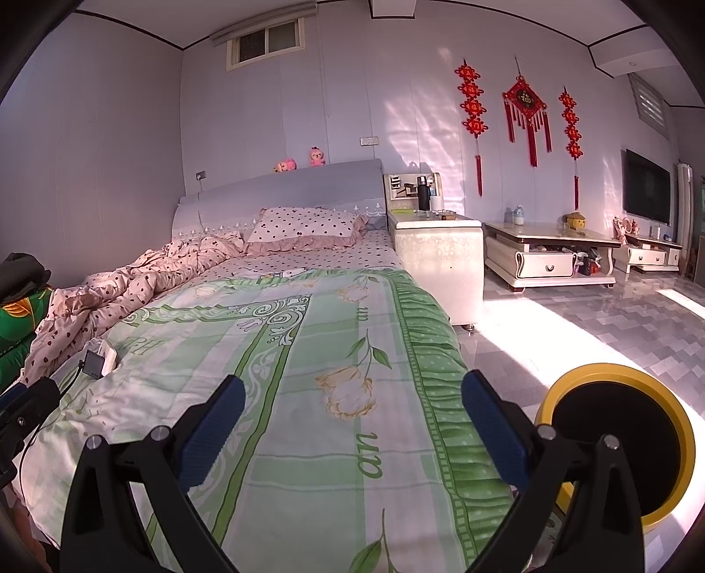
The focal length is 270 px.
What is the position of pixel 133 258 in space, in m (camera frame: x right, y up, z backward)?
(-1.814, 0.345, -1.681)

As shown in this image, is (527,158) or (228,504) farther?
(527,158)

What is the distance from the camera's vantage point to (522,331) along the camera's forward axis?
4.389 feet

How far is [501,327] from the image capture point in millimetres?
1415

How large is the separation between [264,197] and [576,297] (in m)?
2.70

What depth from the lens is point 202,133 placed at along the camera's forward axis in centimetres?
211.2

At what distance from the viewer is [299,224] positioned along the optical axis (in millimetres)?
1745

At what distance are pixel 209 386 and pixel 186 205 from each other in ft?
8.20

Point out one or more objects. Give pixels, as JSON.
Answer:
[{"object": "yellow bin", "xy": [643, 426]}]

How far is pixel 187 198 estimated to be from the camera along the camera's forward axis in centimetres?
225.0

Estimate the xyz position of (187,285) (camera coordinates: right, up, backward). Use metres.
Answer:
(-0.865, 0.080, -1.238)

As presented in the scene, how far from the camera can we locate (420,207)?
74.82 inches

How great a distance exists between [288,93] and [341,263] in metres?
1.98

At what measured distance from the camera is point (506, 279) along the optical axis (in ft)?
6.30

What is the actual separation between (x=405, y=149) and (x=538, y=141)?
142.8 cm

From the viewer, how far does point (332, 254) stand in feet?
4.96

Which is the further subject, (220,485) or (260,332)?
(260,332)
